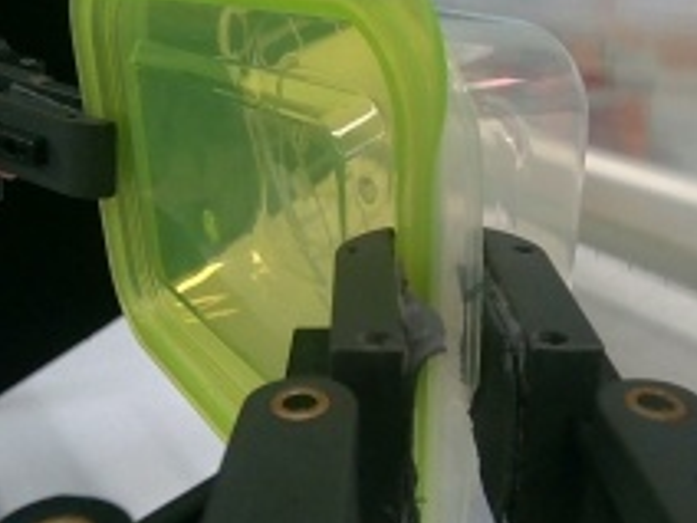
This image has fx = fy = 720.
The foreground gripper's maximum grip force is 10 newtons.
Operator: Along the viewing direction, how far away is pixel <136, 83>, in metres? Use a full sentence.
Robot: The estimated depth of pixel <136, 83> from the camera is 0.195 m.
Operator: Give me the range from the camera to pixel <613, 103>. Measure in metres. Use a full sentence.
Robot: Pixel <613, 103> lies at roughly 0.196 m from the camera.
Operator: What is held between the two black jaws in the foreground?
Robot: The edge of a lidded plastic container
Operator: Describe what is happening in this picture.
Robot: Black gripper jaws in the foreground are holding the edge of a clear plastic container with a yellow-green, see-through lid. Another black gripper or clamp touches the lid from the left. The background is blurry, with a pale surface and a dark area on the left.
Operator: the depth at the lid near <251, 185>, in metres? Use a full sentence.
Robot: The camera sees the lid near <251, 185> at a depth of 0.180 m.
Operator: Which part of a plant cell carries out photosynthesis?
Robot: The chloroplast
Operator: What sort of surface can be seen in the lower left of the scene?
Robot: A plain white surface
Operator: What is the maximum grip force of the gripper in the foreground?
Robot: The gripper's maximum grip force is 10 newtons.
